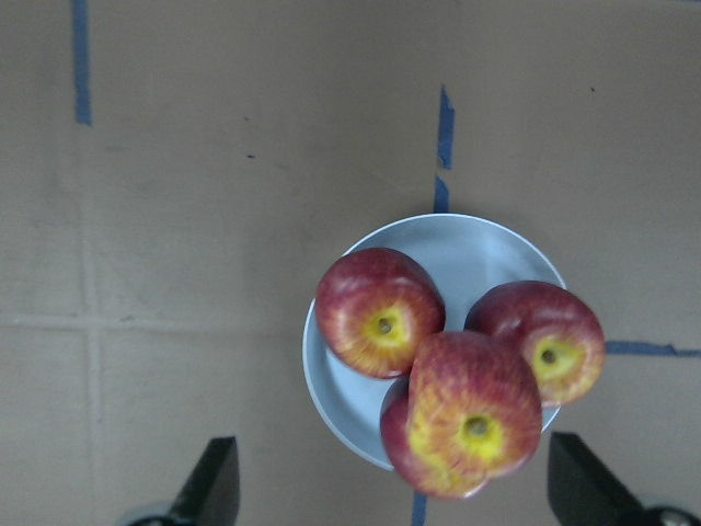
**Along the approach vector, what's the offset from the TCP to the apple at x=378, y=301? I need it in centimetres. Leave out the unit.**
12.0

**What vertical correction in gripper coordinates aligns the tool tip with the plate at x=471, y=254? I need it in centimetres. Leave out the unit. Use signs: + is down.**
-4.5

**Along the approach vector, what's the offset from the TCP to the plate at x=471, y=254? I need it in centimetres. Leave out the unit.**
18.7

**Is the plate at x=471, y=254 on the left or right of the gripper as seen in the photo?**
right

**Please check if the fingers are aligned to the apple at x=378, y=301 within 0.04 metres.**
yes

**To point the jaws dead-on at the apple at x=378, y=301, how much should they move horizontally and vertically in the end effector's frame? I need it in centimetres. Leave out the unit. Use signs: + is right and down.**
0.1, -2.5

